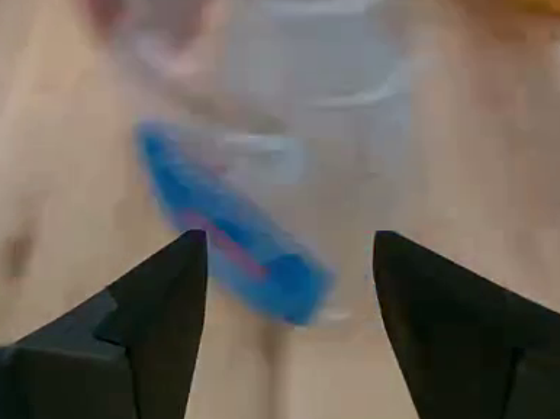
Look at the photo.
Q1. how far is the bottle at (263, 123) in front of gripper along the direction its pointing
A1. 0.180 metres from the fingertips.

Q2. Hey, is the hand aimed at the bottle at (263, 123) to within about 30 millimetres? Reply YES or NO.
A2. YES

